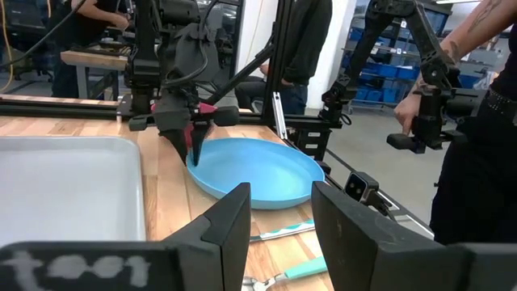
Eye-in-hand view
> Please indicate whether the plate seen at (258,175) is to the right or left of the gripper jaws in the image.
left
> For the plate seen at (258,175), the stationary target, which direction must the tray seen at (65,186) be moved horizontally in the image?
right
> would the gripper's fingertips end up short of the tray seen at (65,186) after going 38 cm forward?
no
